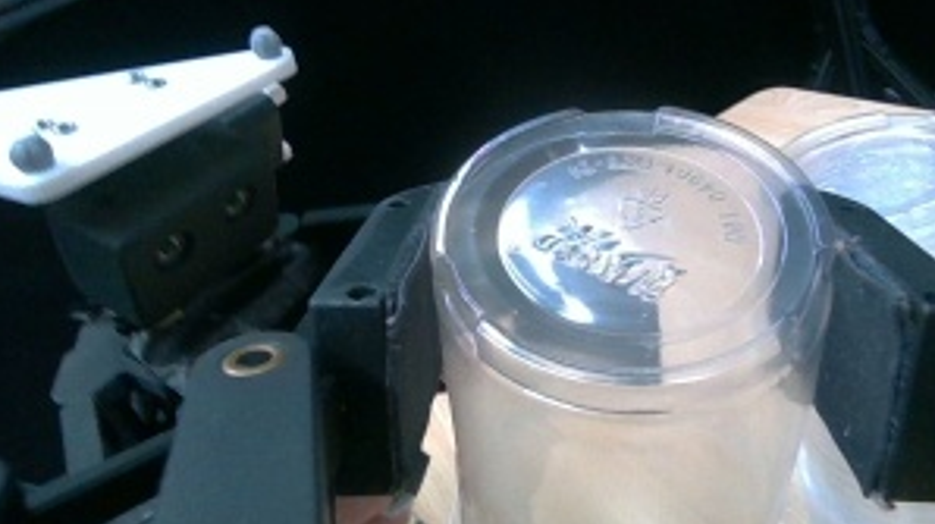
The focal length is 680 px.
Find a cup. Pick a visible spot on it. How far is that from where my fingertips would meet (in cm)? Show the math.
Where the fingertips would meet: pixel (601, 249), depth ≈ 11.2 cm
Cup: pixel (629, 243), depth ≈ 8.2 cm
Forward = object depth − fingertip depth = 8.2 − 11.2 = -3.0 cm
Right of the fingertips ≈ 0.1 cm
Down from the fingertips ≈ -0.3 cm
Straight-line distance = √(forward² + right² + down²) = √((-3.0)² + 0.1² + (-0.3)²) = 3.0 cm
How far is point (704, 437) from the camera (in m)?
0.076
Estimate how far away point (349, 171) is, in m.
1.087
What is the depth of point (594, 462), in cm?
7.7
